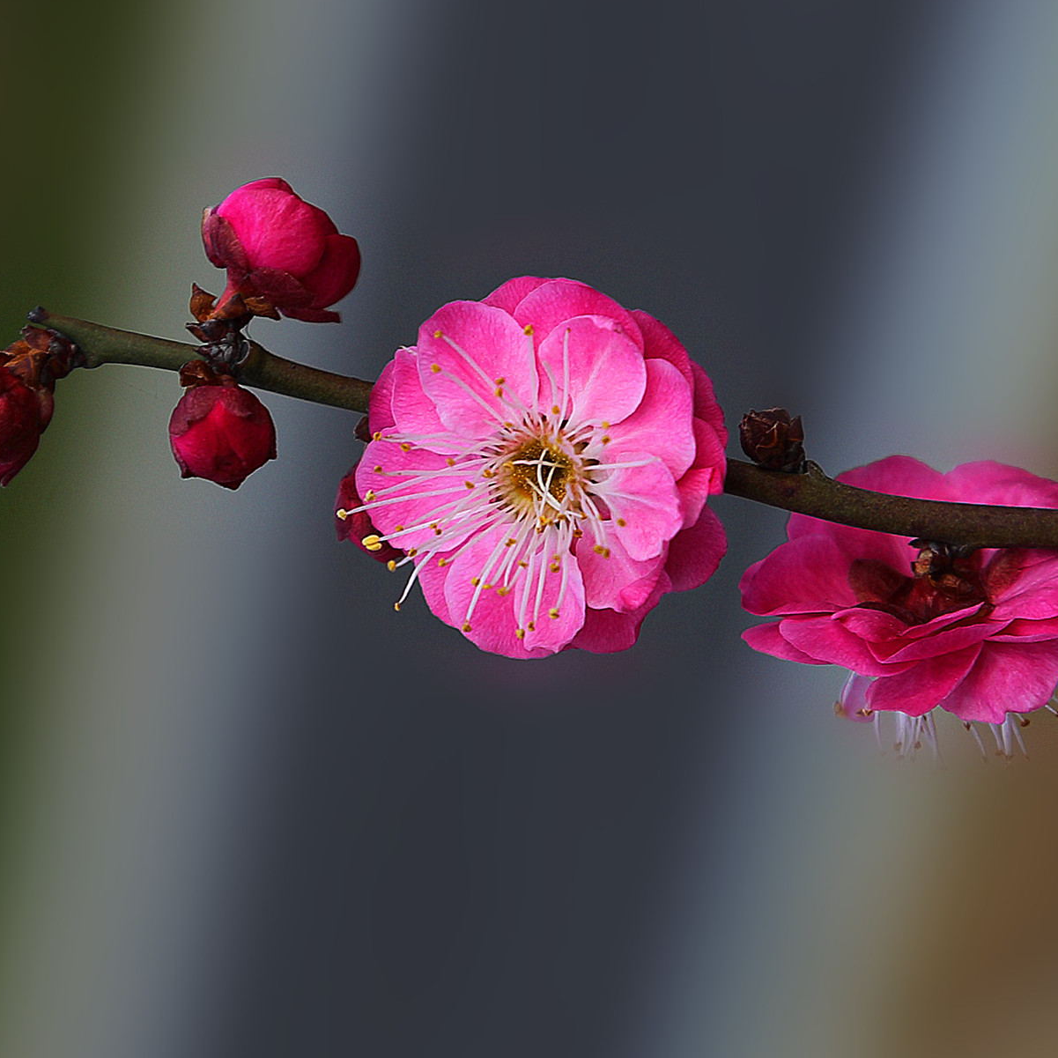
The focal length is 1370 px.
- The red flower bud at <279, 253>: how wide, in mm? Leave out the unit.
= 9
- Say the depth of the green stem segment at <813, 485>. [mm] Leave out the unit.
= 90
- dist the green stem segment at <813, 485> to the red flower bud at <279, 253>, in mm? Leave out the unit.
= 38
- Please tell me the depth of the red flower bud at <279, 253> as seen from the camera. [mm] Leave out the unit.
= 89
